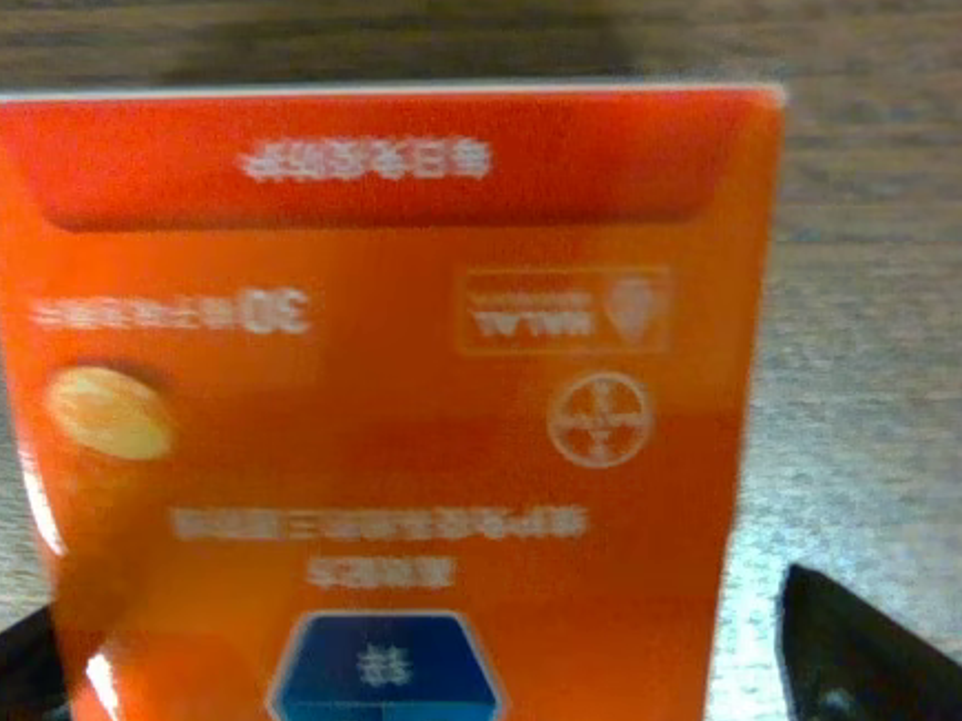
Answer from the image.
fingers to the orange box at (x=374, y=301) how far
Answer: 5.2 cm
